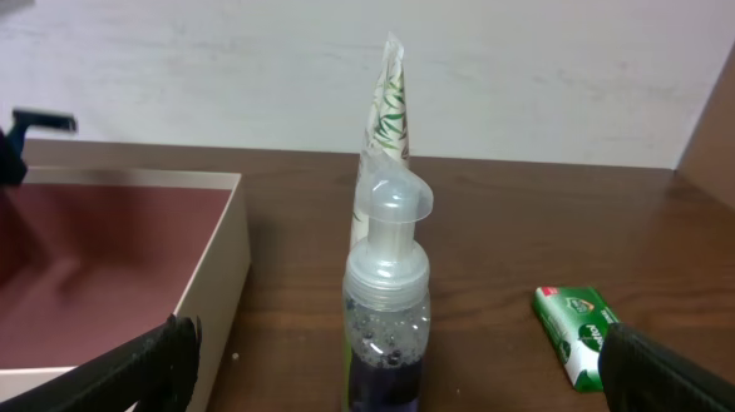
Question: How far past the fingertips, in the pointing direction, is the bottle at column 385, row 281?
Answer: About 0.081 metres.

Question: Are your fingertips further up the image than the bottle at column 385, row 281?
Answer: Nope.

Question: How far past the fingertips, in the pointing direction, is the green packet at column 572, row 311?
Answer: About 0.186 metres.

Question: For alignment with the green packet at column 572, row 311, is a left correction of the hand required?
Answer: Nope

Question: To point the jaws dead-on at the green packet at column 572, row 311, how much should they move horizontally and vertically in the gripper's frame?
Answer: Right: 0.137 metres; down: 0.138 metres.

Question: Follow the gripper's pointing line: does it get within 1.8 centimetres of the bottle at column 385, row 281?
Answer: Nope

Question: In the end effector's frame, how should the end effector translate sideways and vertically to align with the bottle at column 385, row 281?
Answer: Left: 0.006 metres; down: 0.036 metres.

